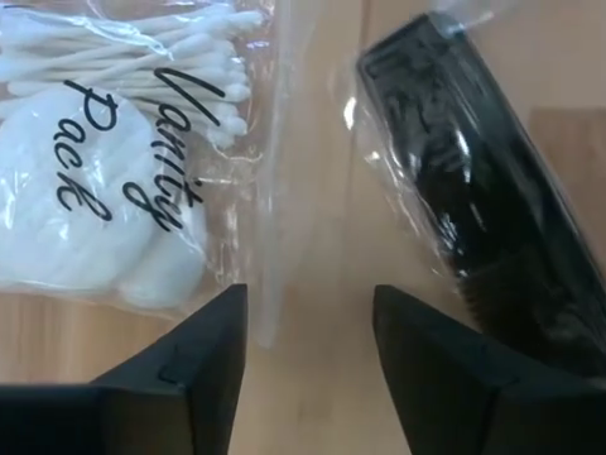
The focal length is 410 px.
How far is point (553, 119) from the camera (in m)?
0.093
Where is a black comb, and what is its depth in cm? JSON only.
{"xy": [514, 250], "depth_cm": 9.4}
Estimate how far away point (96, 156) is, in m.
0.105
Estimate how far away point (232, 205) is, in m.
0.115
